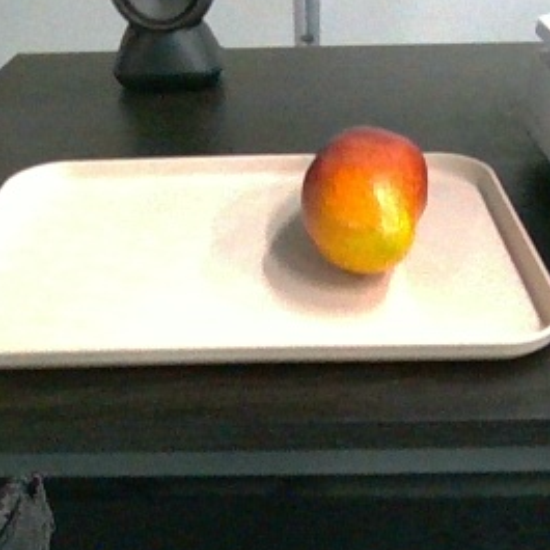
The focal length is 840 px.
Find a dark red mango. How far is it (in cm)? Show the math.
Location: (364, 198)
Edge pixels: (304, 186), (423, 215)
Span in the image = sqrt((423 - 304)^2 + (215 - 186)^2) = 122 px
Actual span ≈ 6.0 cm
Distance from the camera = focal length * actual span / span in the image = 840 * 6.0 / 122 = 41.3 cm
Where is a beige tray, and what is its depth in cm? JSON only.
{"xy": [121, 268], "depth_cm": 44.1}
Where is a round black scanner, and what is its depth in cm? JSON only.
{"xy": [165, 5], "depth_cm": 70.7}
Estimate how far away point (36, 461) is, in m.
0.342
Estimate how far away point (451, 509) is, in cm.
34.1
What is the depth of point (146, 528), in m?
0.349
